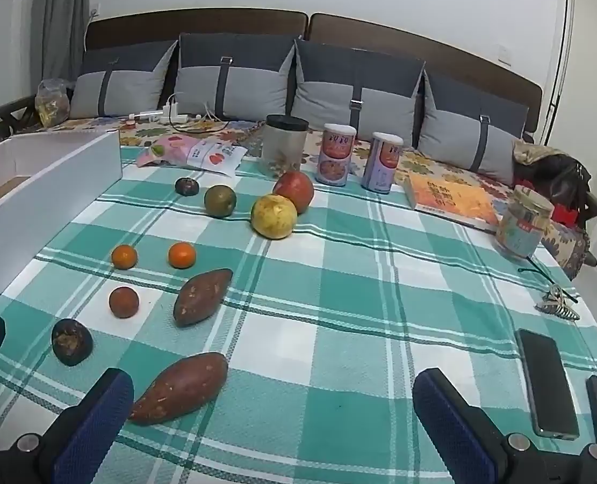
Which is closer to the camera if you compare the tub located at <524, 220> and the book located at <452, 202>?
The tub is the nearer one.
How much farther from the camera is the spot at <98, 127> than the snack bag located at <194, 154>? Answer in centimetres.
The gap is 57.4 cm.
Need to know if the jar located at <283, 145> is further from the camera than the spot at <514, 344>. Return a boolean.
True
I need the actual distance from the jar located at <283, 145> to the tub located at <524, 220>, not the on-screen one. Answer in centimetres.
Just about 47.7 cm.
